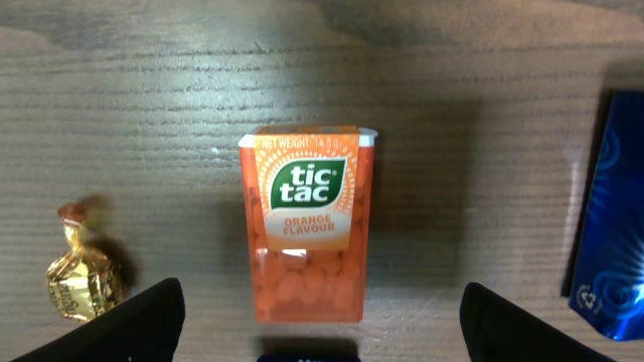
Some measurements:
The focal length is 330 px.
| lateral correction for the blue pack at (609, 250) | right |
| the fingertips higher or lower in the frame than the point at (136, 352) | higher |
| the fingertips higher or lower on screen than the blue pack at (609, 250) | lower |
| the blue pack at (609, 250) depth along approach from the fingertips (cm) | 1.5 |
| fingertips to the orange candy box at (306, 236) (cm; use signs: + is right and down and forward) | [-0.3, -1.6, +1.0] |
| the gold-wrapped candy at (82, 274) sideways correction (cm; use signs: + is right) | -7.5 |
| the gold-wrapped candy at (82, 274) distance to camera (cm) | 10.3 |
